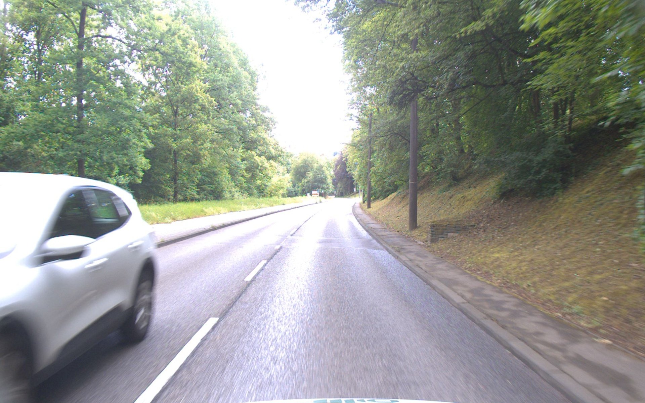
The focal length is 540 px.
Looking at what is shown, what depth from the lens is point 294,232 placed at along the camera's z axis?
22.5m

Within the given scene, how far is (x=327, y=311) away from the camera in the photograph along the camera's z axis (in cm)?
742

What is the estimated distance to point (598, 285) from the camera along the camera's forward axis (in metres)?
7.25

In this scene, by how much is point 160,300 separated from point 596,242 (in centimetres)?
721

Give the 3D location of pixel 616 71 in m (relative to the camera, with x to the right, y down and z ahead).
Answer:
(3.22, -1.34, 6.04)

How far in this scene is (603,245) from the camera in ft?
29.4

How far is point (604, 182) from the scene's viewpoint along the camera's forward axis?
448 inches

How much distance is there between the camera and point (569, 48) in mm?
7924

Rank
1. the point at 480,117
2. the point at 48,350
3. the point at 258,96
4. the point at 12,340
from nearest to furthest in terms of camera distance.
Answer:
the point at 12,340
the point at 48,350
the point at 480,117
the point at 258,96

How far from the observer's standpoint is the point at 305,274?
10.7 m

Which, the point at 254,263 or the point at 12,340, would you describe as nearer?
the point at 12,340

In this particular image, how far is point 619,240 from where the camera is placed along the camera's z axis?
28.5ft

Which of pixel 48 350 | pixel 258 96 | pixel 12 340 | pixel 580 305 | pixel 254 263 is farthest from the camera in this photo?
pixel 258 96

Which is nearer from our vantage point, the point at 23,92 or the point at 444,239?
the point at 444,239

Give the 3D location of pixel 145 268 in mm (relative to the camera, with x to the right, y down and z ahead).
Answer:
(-1900, 698, 5656)

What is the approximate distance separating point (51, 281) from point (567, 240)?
916 centimetres

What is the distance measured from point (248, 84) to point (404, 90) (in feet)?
163

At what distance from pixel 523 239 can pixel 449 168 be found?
15305 millimetres

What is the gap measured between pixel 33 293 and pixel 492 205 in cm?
1479

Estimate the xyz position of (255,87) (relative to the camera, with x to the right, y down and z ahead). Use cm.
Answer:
(-944, -1381, 7084)

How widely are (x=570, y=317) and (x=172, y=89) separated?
41479 mm

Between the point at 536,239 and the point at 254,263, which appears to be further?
the point at 254,263

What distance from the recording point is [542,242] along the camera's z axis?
11.0m
